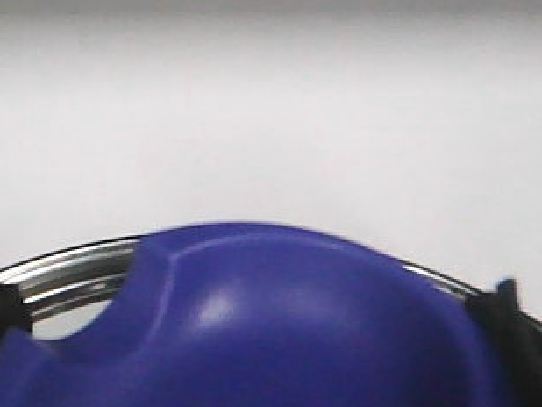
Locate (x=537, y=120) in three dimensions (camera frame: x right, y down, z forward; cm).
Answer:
(13.6, -4.3, 44.5)

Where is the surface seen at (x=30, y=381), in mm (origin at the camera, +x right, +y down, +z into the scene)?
(-25, 19, 94)

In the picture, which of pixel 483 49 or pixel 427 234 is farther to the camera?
pixel 427 234

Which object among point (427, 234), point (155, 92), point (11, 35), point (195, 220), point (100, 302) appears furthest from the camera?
point (427, 234)

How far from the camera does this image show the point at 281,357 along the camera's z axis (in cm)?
11.3

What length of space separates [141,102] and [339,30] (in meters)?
0.098

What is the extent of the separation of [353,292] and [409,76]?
31.2 cm

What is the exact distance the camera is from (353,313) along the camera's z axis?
0.383 ft

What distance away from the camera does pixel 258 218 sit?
425mm

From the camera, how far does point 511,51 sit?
425 mm

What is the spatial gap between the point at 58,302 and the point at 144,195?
0.692ft

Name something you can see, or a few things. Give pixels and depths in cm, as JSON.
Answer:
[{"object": "blue lid knob", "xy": [248, 404], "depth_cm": 10.8}]

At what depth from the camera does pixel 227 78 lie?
0.391m

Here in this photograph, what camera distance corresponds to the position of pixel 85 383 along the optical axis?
9.9 centimetres

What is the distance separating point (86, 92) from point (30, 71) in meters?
0.026

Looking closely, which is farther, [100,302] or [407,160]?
[407,160]

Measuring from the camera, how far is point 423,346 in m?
0.111

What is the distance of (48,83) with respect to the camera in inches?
14.53
